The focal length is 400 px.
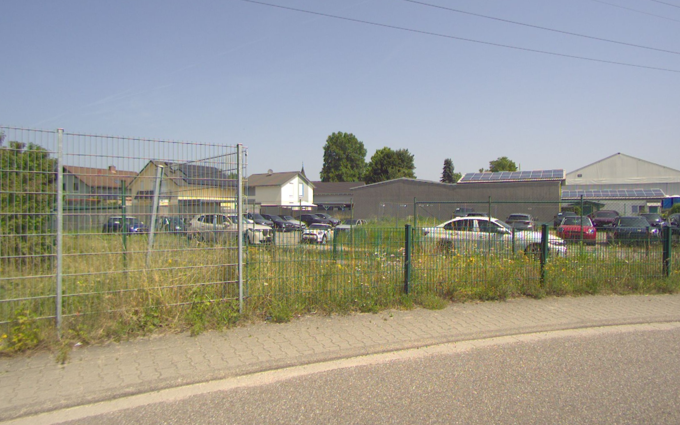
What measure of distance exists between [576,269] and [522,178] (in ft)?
128

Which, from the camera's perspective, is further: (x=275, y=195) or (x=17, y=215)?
(x=275, y=195)

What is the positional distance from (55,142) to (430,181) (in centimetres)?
4580

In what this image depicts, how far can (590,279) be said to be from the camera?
23.1ft

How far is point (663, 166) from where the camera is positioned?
68.5 m

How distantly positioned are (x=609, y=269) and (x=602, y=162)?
76806 millimetres

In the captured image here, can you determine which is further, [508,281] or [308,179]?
[308,179]

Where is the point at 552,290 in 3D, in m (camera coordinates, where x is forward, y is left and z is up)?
(6.72, -3.42, -1.21)

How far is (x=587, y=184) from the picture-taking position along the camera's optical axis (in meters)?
73.3

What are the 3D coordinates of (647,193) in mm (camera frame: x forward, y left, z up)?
(57828, -42434, 2553)

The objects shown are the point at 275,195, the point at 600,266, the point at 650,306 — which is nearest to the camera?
the point at 650,306

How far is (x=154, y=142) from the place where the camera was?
14.7 feet

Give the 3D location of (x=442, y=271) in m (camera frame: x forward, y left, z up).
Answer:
(6.79, -1.69, -0.94)

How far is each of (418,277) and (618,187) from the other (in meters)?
68.5

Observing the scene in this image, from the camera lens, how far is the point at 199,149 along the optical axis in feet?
15.5

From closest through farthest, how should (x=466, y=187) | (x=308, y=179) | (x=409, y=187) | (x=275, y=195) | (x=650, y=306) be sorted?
(x=650, y=306) → (x=466, y=187) → (x=409, y=187) → (x=275, y=195) → (x=308, y=179)

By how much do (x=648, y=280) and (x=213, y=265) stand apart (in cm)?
727

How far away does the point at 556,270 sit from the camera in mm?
6948

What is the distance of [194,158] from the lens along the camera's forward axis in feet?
18.5

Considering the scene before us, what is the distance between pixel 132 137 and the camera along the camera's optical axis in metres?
4.35

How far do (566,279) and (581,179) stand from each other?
77.7 metres

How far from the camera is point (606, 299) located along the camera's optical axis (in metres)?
6.28

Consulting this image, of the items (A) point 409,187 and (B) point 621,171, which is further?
(B) point 621,171
